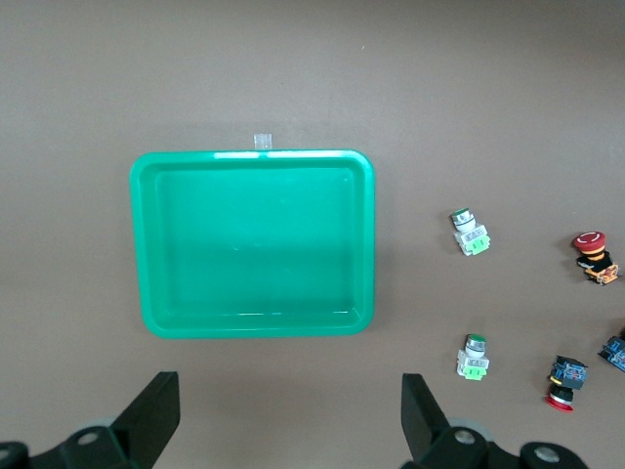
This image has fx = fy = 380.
Not the length, the width: how wide is the shallow green plastic tray @ [255, 239], in centimeters? Reply in plain English.
Around 33.0 cm, I'd say.
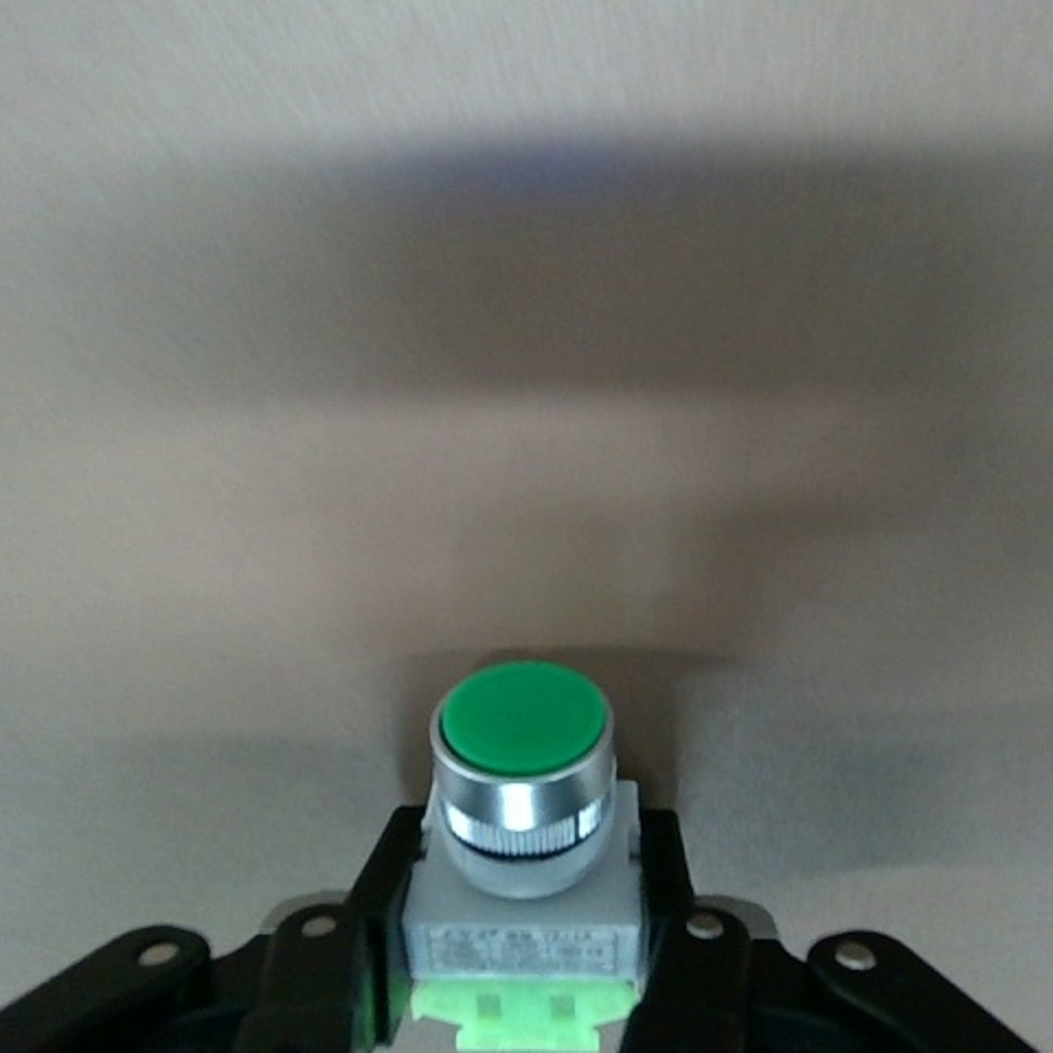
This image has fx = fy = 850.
Not the length, the width: how wide is the green button @ [523, 718], in centimeters? Reply in plain English.
Around 2.4 cm, I'd say.
